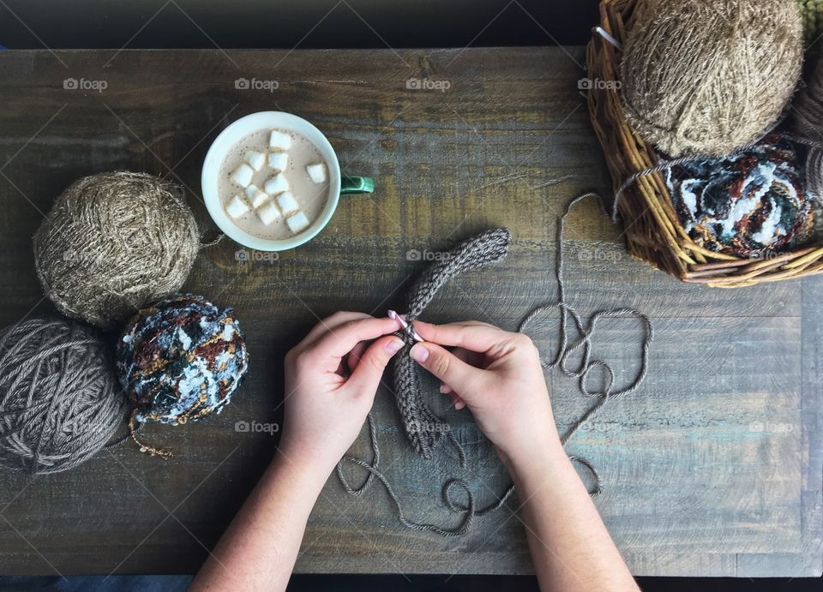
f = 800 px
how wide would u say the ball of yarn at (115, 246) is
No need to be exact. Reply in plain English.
I'd estimate 13 cm.
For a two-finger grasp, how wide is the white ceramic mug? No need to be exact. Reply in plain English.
Around 11 cm, I'd say.
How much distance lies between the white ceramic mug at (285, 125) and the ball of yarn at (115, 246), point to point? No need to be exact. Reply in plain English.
It comes to 17 cm.
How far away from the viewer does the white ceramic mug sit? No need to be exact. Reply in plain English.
66 cm or so.
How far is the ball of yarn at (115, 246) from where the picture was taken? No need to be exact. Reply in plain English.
About 61 cm.
